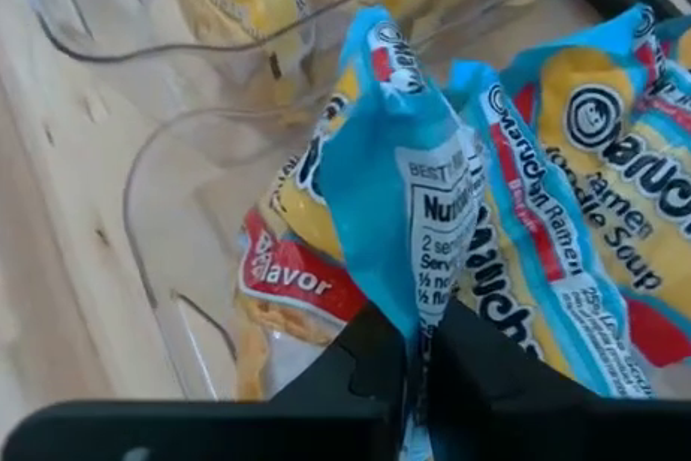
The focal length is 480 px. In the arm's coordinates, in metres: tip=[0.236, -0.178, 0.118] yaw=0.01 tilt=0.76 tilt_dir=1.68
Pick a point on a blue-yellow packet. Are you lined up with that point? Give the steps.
Blue-yellow packet: pixel (392, 174)
Spot straight below the gripper: (406, 303)
Gap right in the picture ≈ -0.002 m
Gap up in the picture ≈ 0.014 m
Picture right, in the arm's axes = (cos(yaw), sin(yaw)) = (cos(0.01), sin(0.01)) = (1.000, 0.010)
Picture up, in the arm's axes = (-sin(yaw), cos(yaw)) = (-0.010, 1.000)
Move = gap right * picture right + gap up * picture up = -0.002 * (1.000, 0.010) + 0.014 * (-0.010, 1.000) = (-0.002, 0.014) m
Goal = tip + move = (0.236, -0.178) + (-0.002, 0.014) = (0.234, -0.164) m
Distance to move = sqrt((-0.002)^2 + 0.014^2) = 0.014 m
Lined up (within 0.02 m)? 0.014 < 0.02, so yes
